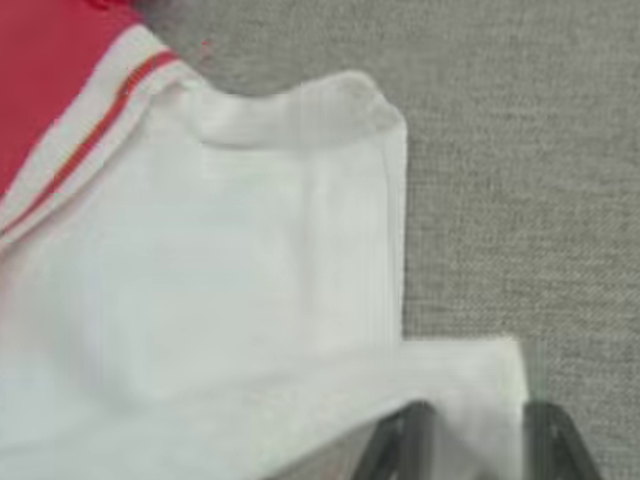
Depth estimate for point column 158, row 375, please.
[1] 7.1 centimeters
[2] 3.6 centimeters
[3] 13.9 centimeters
3
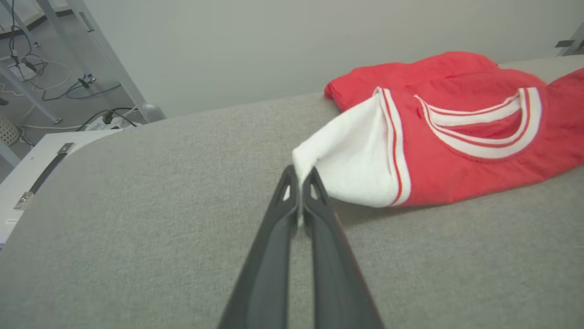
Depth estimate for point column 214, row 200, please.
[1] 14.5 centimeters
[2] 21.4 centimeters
2
